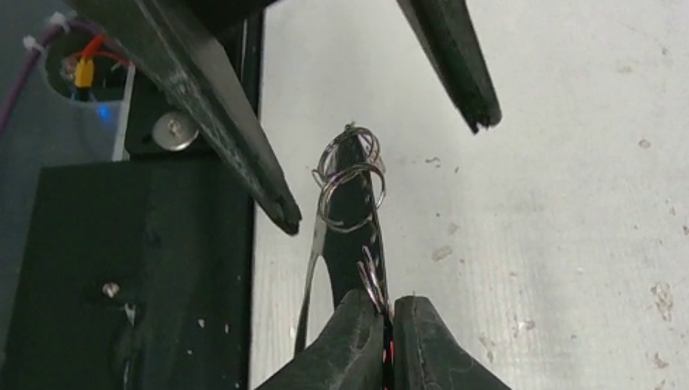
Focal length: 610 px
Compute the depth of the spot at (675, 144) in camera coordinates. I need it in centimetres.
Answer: It's roughly 36.0 centimetres from the lens.
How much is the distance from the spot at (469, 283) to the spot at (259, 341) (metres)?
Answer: 0.120 metres
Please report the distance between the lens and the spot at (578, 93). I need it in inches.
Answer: It's about 15.3 inches away.
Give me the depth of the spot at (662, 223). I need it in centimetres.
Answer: Close to 33.7 centimetres.
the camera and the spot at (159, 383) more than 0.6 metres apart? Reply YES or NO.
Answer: NO
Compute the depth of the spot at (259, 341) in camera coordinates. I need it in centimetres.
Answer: I'd estimate 33.6 centimetres.
